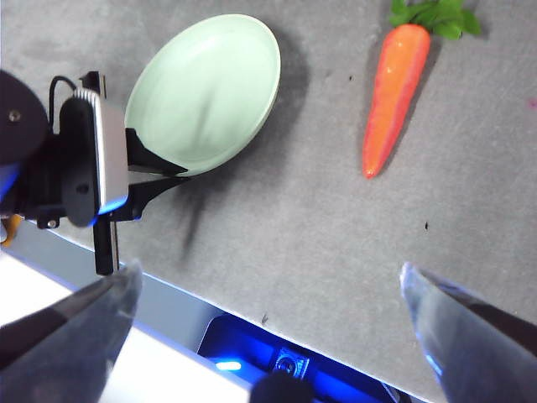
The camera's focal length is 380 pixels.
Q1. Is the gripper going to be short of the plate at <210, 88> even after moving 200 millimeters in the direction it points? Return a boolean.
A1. True

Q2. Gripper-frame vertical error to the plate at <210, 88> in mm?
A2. 35 millimeters up

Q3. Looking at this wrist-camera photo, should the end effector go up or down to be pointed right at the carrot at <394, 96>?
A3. Up

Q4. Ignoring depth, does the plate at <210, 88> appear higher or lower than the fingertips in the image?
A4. Higher

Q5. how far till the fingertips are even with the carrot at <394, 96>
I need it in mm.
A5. Roughly 224 millimeters

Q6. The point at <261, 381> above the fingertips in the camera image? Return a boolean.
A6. False

